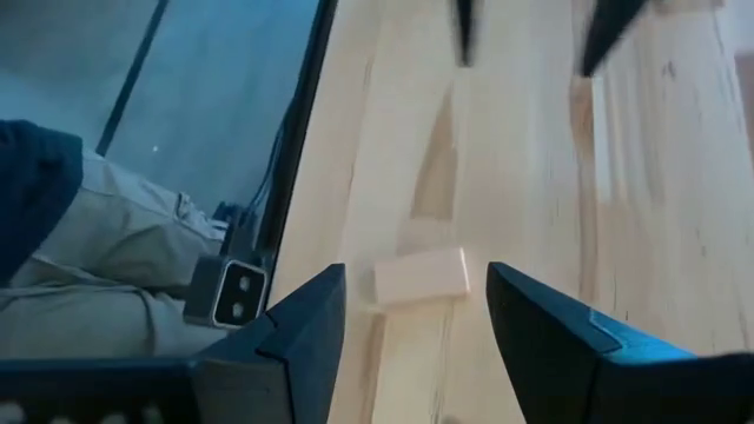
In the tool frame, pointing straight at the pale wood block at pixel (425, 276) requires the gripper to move down.
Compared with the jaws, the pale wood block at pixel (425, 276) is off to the right.
